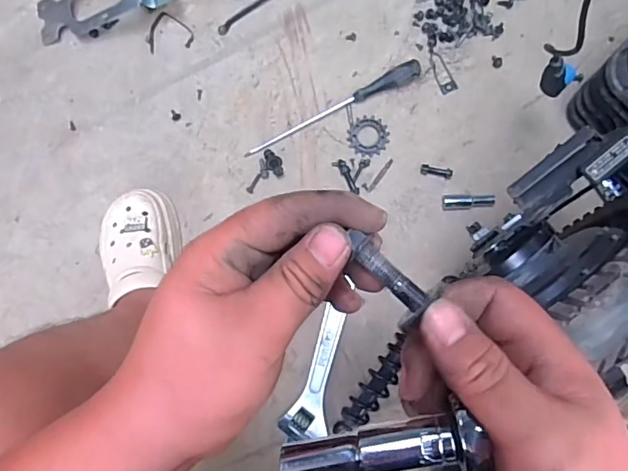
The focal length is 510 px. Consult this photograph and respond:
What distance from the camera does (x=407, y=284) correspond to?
219 mm

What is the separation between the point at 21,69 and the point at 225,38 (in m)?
0.35

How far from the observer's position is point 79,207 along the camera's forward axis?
85.3 centimetres

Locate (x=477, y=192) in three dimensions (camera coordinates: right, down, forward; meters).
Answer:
(0.253, -0.066, 0.778)

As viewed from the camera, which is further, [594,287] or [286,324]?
[594,287]

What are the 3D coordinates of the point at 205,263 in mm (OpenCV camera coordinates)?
(-45, 12, 213)

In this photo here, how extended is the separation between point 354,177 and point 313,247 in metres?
0.60

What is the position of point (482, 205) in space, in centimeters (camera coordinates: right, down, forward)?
(26.0, -4.6, 77.4)

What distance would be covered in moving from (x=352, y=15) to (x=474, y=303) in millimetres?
724

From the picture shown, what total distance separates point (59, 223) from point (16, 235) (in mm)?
72

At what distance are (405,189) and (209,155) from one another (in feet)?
1.05

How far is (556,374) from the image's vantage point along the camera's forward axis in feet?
0.66

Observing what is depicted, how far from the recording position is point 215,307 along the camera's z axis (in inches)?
8.07

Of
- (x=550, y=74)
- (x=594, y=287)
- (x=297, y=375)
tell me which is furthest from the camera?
(x=297, y=375)

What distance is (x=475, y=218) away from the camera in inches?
30.52

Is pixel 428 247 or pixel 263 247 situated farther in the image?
pixel 428 247

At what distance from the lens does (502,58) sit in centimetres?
80.5

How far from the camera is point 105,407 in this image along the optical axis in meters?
0.21

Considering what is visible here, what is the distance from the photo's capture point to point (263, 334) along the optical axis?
0.662ft

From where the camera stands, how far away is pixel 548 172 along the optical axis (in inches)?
21.43

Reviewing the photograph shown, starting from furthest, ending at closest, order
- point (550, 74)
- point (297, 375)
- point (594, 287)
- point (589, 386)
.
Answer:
1. point (297, 375)
2. point (550, 74)
3. point (594, 287)
4. point (589, 386)

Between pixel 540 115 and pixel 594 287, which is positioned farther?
pixel 540 115

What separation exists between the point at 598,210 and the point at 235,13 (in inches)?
25.10
